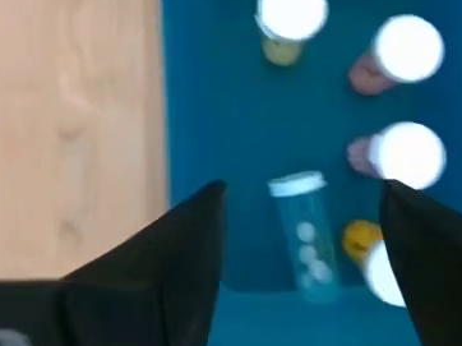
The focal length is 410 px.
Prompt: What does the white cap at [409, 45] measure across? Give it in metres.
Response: 0.027 metres.

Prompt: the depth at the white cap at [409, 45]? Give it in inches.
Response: 6.4 inches.

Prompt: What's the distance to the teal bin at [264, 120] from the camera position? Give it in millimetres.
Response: 223 millimetres.

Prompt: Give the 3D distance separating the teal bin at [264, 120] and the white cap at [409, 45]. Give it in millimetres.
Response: 88 millimetres.

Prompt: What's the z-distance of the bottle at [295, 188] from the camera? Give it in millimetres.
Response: 194 millimetres.

